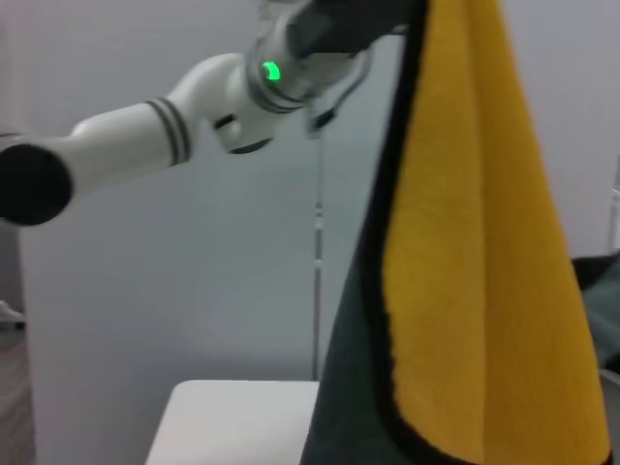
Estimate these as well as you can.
Relative to the camera, point (15, 369) sits at a depth of 200.8 centimeters.
From the viewpoint of this photo, point (43, 237) is 77.7 centimeters away.
From the lens, point (533, 78) is about 77.3 centimeters away.
In the real scene, point (533, 78) and point (56, 330) are separated by 72.3 centimeters, point to point.
Point (28, 283) has a depth from the camera of 79.1 centimeters.
